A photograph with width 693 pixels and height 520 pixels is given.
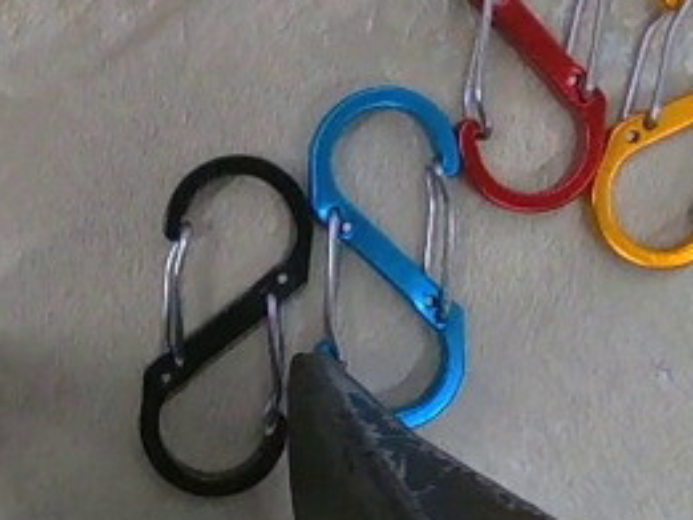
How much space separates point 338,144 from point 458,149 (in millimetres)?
18

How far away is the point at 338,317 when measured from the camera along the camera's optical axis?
16.1cm

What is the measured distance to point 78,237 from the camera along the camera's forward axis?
0.503 feet

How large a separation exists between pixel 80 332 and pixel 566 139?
8.0cm

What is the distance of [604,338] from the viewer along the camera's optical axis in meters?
0.170

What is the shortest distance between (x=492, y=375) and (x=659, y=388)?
0.027 metres

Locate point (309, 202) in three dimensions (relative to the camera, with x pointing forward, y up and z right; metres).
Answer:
(0.157, 0.009, -0.006)

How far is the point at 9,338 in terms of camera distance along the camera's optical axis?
0.152 m

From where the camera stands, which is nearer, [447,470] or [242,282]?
[447,470]

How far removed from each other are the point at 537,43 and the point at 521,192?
0.074 ft

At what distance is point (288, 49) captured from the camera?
15.7cm

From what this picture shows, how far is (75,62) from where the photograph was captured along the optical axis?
0.496 ft

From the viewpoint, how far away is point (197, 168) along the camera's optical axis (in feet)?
0.503

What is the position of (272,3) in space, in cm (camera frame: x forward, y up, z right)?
(15.6, 3.9, -1.1)

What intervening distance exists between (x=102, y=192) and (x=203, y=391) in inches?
1.34

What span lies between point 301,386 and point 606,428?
0.060m

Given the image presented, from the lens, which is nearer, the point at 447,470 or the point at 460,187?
the point at 447,470

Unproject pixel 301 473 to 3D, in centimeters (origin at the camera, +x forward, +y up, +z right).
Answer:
(13.2, -2.7, -0.6)

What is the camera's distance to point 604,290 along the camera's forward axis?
17.0 centimetres

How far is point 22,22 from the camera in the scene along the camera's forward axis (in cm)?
14.9
